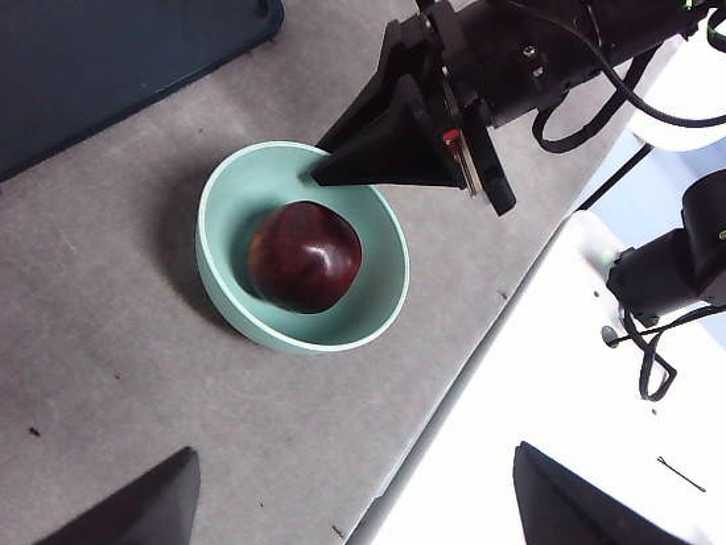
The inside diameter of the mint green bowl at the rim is 0.113 m.
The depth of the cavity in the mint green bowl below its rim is 0.056 m.
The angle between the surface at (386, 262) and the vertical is 19°.
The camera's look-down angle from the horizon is 51°.
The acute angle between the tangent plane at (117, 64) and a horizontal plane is 0°.
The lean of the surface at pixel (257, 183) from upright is 18°.
